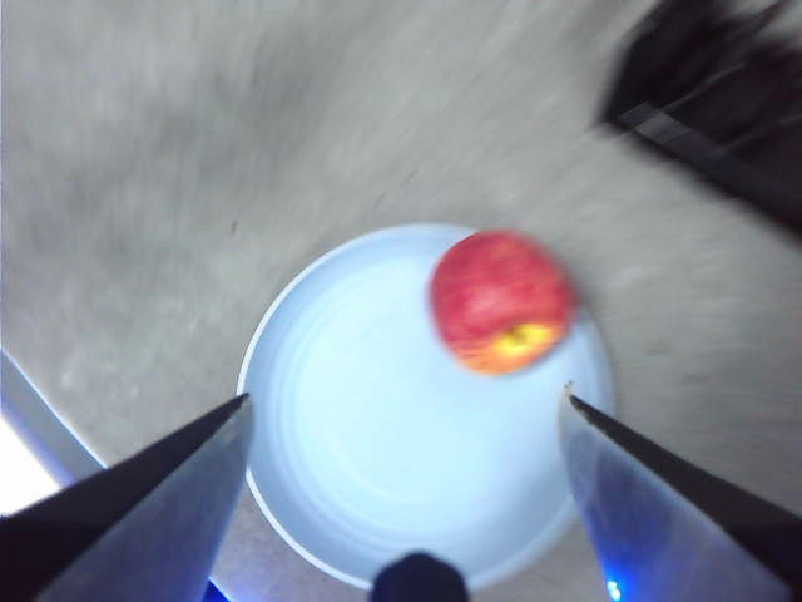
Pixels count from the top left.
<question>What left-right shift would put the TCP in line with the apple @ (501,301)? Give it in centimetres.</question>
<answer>right 4.2</answer>
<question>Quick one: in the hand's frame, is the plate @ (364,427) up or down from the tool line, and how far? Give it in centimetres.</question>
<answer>down 11.3</answer>
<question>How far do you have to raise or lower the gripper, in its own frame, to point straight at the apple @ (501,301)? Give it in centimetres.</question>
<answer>down 2.2</answer>
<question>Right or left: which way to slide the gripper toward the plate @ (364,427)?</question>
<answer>left</answer>
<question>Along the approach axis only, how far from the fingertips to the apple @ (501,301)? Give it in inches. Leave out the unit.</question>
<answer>5.0</answer>
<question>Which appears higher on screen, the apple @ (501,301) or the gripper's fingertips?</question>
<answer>the apple @ (501,301)</answer>
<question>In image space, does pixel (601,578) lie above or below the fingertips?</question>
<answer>below</answer>
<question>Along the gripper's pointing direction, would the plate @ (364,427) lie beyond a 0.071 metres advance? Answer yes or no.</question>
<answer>yes</answer>
